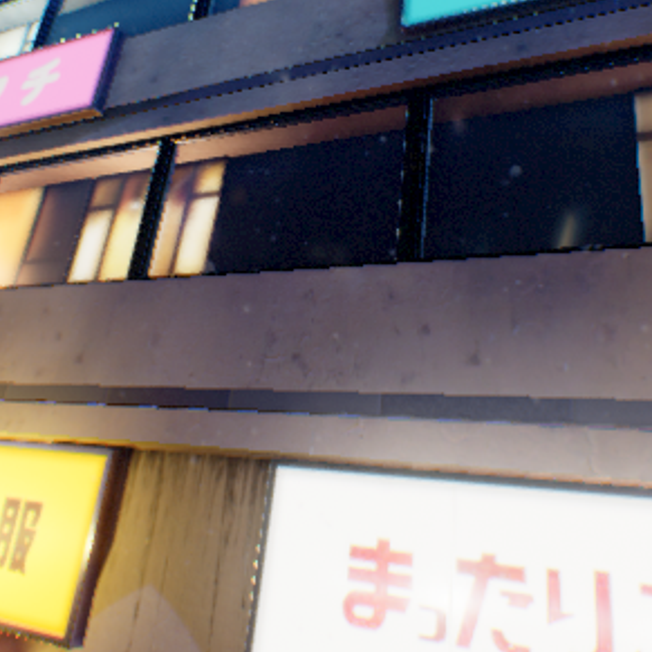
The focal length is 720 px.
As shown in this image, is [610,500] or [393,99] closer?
[610,500]

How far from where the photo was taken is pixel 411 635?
15.5 ft

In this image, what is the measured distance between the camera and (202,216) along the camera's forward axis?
7227mm

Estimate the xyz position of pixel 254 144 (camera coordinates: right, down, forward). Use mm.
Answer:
(-737, -1885, 7104)

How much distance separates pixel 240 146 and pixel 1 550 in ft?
13.7

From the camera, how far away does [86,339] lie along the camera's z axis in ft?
21.6

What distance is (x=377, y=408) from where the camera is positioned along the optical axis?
200 inches

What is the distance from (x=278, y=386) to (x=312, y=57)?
9.96ft

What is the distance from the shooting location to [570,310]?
4646 mm

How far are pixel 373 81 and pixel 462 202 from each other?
129 cm

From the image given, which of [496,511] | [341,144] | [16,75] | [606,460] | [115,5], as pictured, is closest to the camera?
[606,460]

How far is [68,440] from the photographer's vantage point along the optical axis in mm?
6706

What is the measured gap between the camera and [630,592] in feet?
13.9

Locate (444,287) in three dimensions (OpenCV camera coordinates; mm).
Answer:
(829, -307, 5085)

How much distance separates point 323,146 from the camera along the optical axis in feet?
22.3

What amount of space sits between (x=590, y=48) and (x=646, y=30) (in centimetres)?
39

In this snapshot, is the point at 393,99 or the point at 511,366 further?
the point at 393,99

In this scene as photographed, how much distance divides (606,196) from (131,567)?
182 inches

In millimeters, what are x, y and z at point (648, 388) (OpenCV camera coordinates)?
(1857, 314, 4328)

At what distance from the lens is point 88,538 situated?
239 inches

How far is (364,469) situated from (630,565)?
1.68 metres

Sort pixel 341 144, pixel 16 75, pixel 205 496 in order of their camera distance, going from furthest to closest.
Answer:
pixel 16 75, pixel 341 144, pixel 205 496

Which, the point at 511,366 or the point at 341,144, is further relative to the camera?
the point at 341,144
